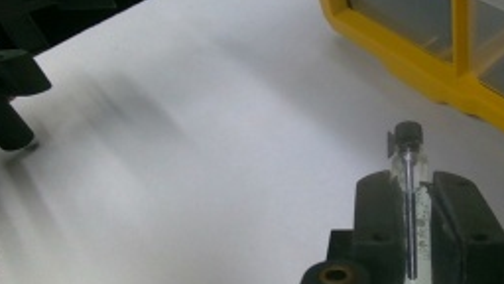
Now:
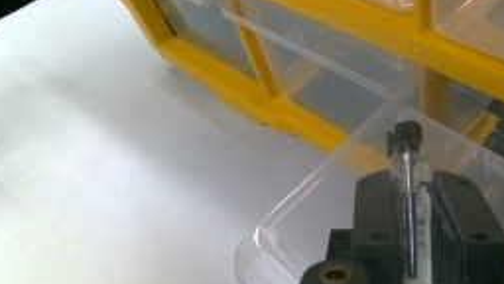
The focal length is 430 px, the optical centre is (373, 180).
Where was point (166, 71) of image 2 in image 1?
[333, 43]
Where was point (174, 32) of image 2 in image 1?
[349, 3]
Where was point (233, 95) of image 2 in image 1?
[413, 71]
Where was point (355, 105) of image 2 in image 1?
out of view
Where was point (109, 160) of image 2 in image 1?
[283, 124]
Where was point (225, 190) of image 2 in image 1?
hidden
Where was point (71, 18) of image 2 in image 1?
out of view
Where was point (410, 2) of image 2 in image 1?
out of view
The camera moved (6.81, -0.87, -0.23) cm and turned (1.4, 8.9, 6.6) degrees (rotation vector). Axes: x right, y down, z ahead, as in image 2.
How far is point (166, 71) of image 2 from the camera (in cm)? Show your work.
Same point in image 1: (333, 43)
Lens distortion: small
Corrected for the turn = (333, 43) rotated by (-1.4, -8.9, -6.6) degrees = (249, 60)
Shift in x = 249 - 166 = 83 px
Pixels from centre = 249 - 373 = -124 px
Depth = (focal length * move right - pixels from centre * move ahead) / shift = (430 * 6.81 - (-124) * (-0.23)) / 83 = (2928.3 - 28.52) / 83 = 2899.78 / 83 = 34.9 cm
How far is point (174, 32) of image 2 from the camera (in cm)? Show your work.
Same point in image 1: (349, 3)
Lens distortion: small
Corrected for the turn = (349, 3) rotated by (-1.4, -8.9, -6.6) degrees = (261, 19)
Shift in x = 261 - 174 = 87 px
Pixels from centre = 261 - 373 = -112 px
Depth = (focal length * move right - pixels from centre * move ahead) / shift = (430 * 6.81 - (-112) * (-0.23)) / 87 = (2928.3 - 25.76) / 87 = 2902.54 / 87 = 33.4 cm
